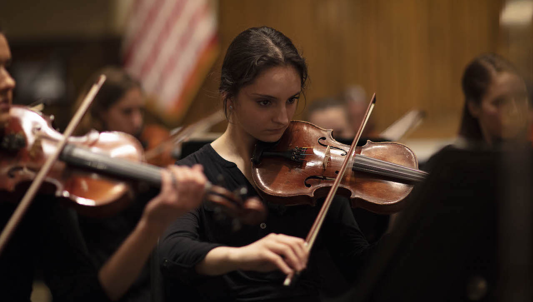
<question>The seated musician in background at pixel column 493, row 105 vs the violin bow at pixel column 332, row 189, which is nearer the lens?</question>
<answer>The violin bow is closest.</answer>
